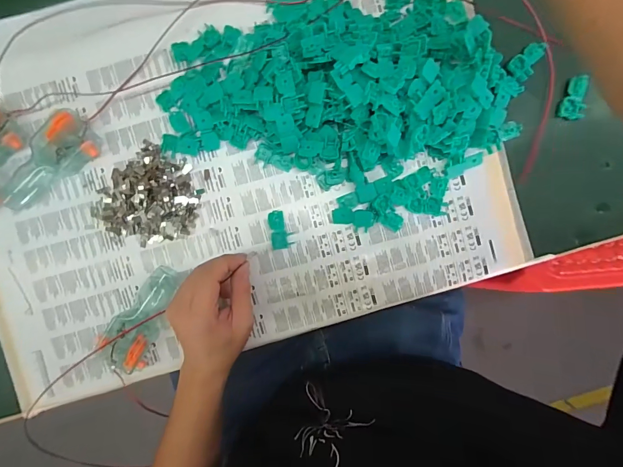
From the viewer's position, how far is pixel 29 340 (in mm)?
402

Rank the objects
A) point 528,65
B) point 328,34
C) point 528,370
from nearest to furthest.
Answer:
point 328,34 → point 528,65 → point 528,370

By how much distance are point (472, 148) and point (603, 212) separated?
0.542 ft

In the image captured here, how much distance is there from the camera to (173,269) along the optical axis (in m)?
0.41

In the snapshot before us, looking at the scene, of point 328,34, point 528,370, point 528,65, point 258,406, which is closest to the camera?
point 328,34

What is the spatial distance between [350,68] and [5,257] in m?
0.43

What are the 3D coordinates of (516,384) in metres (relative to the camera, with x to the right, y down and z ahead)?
(0.603, 0.449, 1.143)

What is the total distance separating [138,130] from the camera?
1.323 feet

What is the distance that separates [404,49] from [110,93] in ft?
1.06

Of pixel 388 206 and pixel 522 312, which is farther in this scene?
pixel 522 312

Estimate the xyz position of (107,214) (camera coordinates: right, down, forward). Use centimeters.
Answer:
(-23.1, -2.1, 40.0)

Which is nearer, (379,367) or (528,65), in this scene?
(528,65)

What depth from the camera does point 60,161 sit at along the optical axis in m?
0.38

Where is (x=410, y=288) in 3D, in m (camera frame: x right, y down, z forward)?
(0.111, 0.063, 0.428)

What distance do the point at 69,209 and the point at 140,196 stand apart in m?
0.09

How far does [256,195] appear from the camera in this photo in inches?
16.31

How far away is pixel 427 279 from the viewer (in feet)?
1.41

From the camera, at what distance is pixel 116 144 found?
1.316 ft

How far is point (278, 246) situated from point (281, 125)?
0.428 feet

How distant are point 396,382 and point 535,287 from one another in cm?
38.0

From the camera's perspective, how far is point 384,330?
0.51 m

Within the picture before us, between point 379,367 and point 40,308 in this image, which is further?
point 379,367

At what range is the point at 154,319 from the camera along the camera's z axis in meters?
0.41
